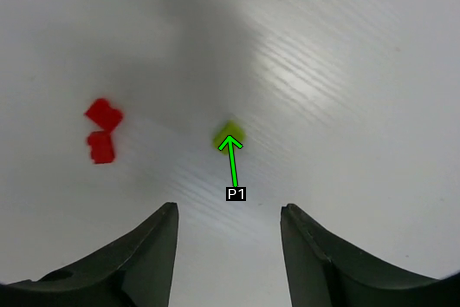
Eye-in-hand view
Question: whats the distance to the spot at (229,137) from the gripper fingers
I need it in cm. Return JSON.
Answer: {"result_cm": 4.6}

